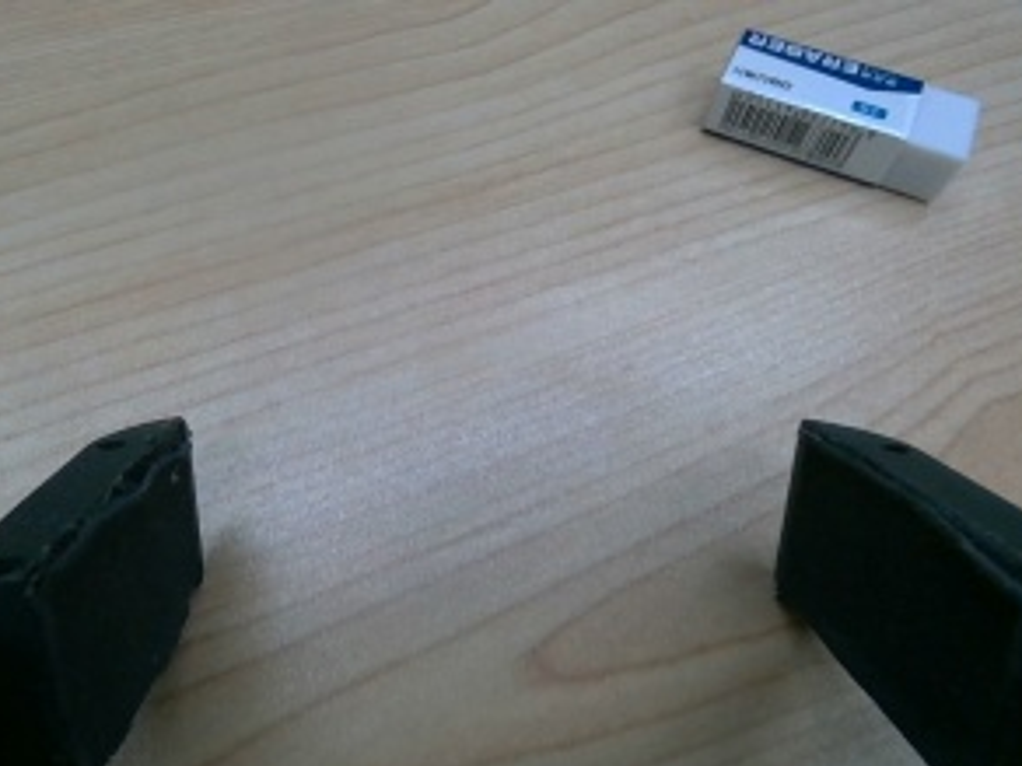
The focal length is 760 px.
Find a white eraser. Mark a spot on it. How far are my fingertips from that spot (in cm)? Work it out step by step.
Where the fingertips would meet: pixel (481, 470), depth ≈ 11.4 cm
White eraser: pixel (838, 110), depth ≈ 13.0 cm
Forward = object depth − fingertip depth = 13.0 − 11.4 = 1.6 cm
Right of the fingertips ≈ 6.3 cm
Down from the fingertips ≈ -6.1 cm
Straight-line distance = √(forward² + right² + down²) = √(1.6² + 6.3² + (-6.1)²) = 8.9 cm
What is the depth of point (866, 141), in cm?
13.1
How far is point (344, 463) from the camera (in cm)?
11.1
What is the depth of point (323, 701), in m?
0.096
